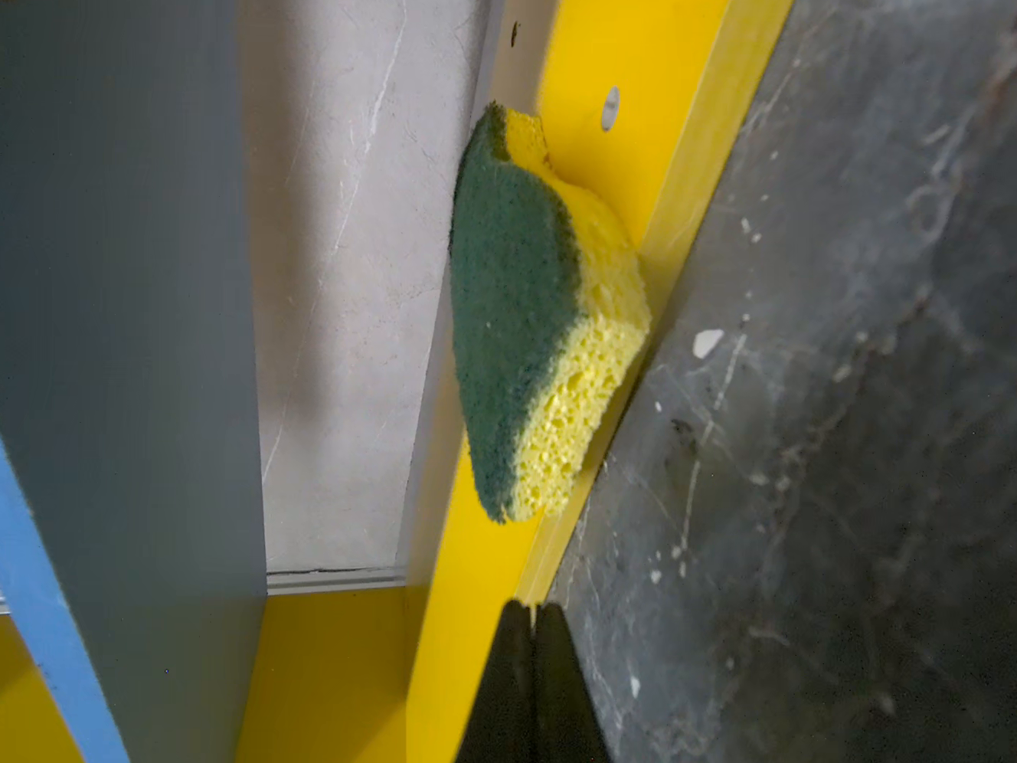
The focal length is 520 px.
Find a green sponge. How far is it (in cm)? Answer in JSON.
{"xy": [550, 309], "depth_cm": 10.2}
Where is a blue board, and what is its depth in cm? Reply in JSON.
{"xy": [40, 188], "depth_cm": 10.6}
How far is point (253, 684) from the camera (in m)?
0.400
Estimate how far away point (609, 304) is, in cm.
9.9
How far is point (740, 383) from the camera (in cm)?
9.4
